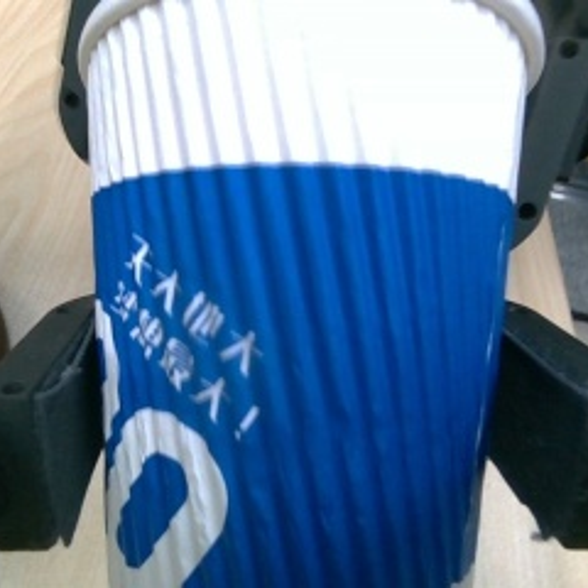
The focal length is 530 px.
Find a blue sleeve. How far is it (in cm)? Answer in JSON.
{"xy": [305, 368], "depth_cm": 5.8}
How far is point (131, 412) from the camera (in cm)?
6.7
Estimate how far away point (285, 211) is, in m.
0.056
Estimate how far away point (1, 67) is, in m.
0.260
